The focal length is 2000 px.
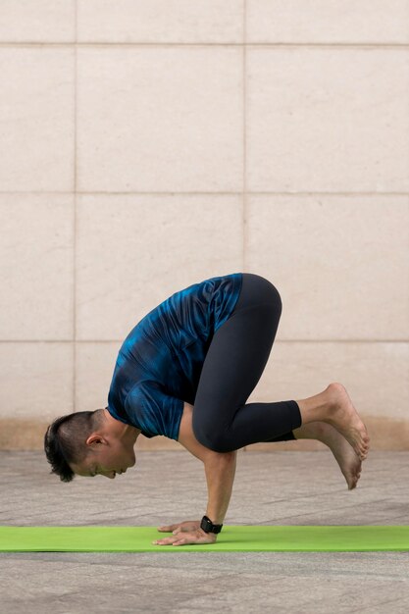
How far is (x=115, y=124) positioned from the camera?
53.5ft

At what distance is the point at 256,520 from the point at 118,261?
647 cm

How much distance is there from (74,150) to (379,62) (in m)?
2.59

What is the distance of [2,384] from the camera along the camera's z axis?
53.3ft

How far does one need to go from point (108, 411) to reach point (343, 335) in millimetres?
7812

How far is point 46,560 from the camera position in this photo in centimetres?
801

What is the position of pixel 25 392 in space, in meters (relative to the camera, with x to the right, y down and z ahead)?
(-1.46, 0.70, 16.27)

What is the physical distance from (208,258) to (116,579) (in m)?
9.09

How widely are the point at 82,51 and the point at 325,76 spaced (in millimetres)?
1988

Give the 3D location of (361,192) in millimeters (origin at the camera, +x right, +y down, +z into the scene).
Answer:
(1281, -933, 16320)

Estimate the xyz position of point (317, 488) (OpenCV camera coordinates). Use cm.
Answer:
(69, 112, 1227)

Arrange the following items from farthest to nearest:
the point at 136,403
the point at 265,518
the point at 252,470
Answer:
the point at 252,470 > the point at 265,518 > the point at 136,403

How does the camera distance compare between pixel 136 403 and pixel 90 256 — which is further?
pixel 90 256

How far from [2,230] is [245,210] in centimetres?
199

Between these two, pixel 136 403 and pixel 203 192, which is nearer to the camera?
pixel 136 403

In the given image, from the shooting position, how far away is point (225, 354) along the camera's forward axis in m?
8.46

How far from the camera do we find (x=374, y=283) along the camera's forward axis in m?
16.3

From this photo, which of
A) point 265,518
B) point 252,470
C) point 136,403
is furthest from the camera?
point 252,470

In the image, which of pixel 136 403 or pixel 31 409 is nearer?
pixel 136 403

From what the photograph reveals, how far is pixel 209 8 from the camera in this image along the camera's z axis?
16.3 metres

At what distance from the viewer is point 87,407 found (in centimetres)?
1628

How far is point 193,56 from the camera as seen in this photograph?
1633cm

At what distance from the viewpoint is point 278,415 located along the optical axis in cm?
855
